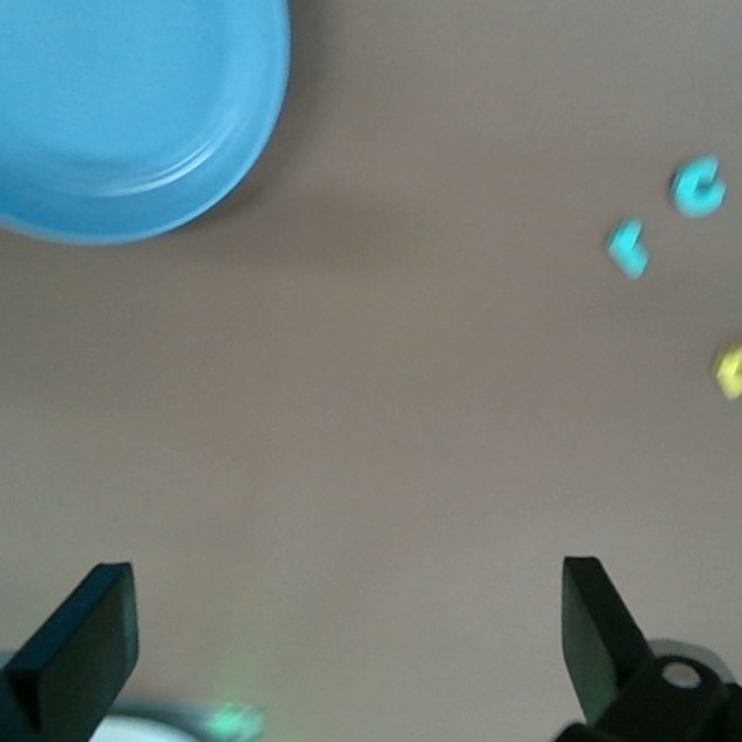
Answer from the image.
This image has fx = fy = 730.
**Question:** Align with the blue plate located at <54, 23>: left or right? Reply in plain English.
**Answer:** The side of the gripper that the blue plate located at <54, 23> is on is the left.

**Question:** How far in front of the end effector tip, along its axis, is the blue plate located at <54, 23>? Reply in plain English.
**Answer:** The approach depth from the fingertips to the blue plate located at <54, 23> is about 17.4 cm.

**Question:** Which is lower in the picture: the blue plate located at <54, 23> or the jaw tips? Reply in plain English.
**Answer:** In the picture, the jaw tips appear lower than the blue plate located at <54, 23>.

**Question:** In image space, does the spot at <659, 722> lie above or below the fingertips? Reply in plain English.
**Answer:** In the camera image, the spot at <659, 722> is below the fingertips.

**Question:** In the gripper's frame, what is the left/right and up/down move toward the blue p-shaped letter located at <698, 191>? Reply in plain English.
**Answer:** To center the blue p-shaped letter located at <698, 191> on the tool axis, the gripper moves 16.3 cm to the right and 10.1 cm up.

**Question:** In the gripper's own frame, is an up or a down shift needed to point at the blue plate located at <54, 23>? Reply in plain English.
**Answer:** In the gripper's frame, pointing straight at the blue plate located at <54, 23> requires the gripper to move up.

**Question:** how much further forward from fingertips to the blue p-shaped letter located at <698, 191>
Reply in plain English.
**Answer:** Along the gripper's pointing direction, the blue p-shaped letter located at <698, 191> lies ahead of the fingertips by 21.4 cm.

